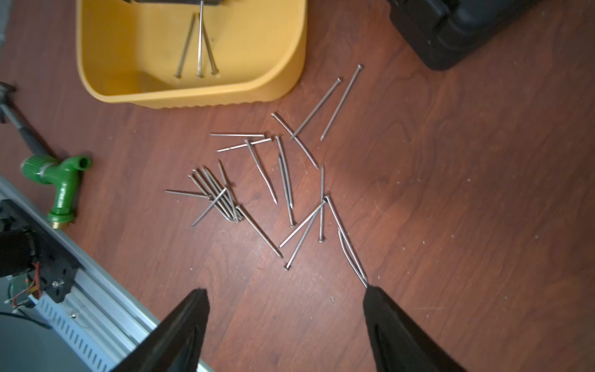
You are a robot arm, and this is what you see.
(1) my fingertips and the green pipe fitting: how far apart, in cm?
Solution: 40.8
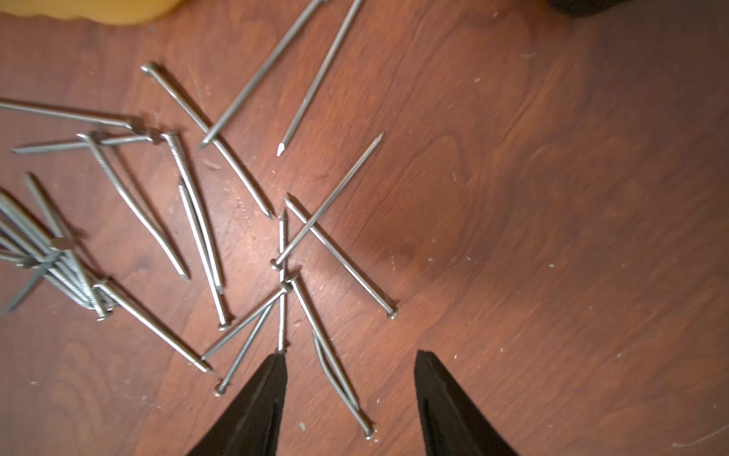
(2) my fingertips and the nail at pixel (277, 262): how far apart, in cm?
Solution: 5.7
